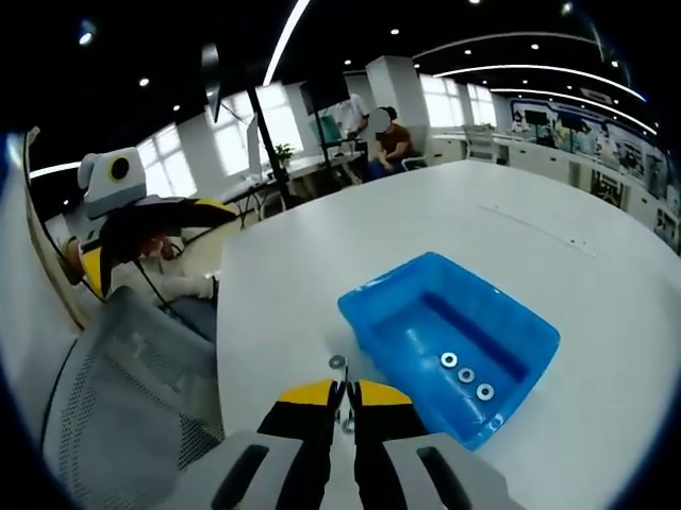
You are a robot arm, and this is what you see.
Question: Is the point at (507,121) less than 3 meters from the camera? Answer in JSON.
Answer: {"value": false}

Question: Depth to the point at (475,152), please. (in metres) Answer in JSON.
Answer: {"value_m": 2.17}

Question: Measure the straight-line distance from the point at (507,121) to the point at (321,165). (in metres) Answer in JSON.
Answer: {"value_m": 6.09}

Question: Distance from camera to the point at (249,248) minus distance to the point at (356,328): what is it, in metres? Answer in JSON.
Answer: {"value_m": 0.33}

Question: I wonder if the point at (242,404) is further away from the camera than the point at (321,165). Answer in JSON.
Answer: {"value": false}

